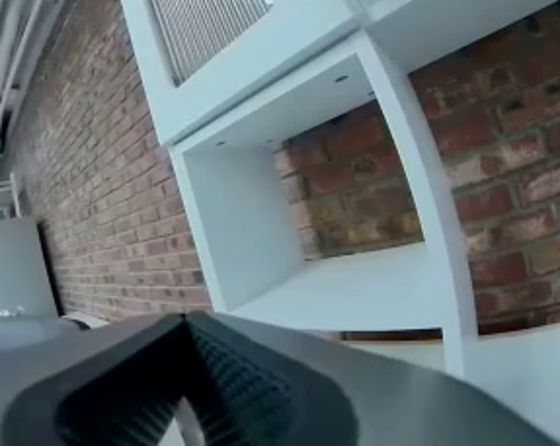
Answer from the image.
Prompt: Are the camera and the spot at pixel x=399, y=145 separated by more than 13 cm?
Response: Yes

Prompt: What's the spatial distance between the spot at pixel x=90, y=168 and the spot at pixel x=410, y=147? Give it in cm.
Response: 134.9 cm

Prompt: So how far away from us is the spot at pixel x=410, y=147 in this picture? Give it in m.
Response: 0.235 m

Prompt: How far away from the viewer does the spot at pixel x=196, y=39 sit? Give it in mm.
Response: 310 mm

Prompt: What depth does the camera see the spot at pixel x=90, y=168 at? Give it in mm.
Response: 1153 mm

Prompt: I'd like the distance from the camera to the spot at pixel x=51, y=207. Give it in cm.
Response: 160.0 cm

